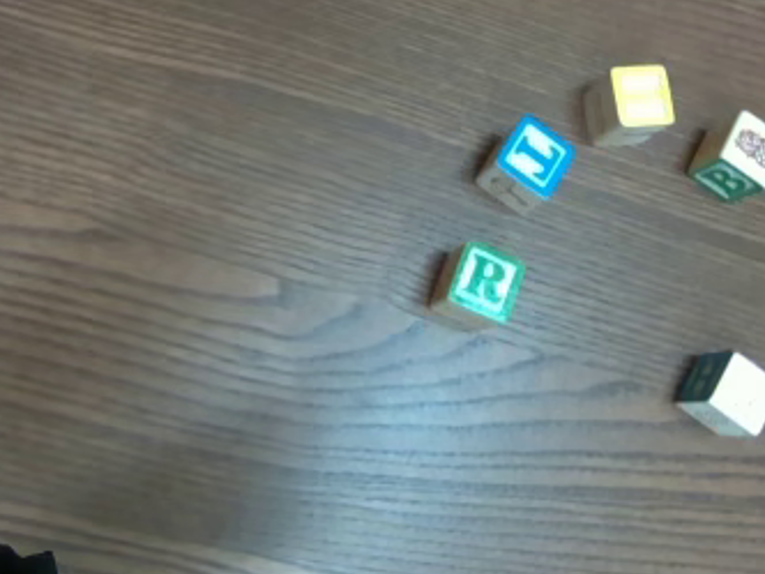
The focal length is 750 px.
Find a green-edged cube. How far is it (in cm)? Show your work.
Position in the image: (482, 275)
Opposite edges: (464, 326), (490, 248)
Apparent span = √((490 − 464)² + (326 − 248)²) = 82 px
Real span ≈ 3.8 cm
Depth = focal length × real span ÷ apparent span = 750 × 3.8 ÷ 82 = 34.8 cm
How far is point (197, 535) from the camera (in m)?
0.325
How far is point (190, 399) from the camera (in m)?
0.331
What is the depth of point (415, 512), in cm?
34.6
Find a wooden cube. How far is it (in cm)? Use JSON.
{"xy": [738, 155], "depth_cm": 37.1}
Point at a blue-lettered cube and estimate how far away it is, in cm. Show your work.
Position in the image: (521, 174)
Opposite edges: (503, 200), (554, 132)
Apparent span = √((554 − 503)² + (200 − 132)²) = 85 px
Real span ≈ 3.9 cm
Depth = focal length × real span ÷ apparent span = 750 × 3.9 ÷ 85 = 34.4 cm
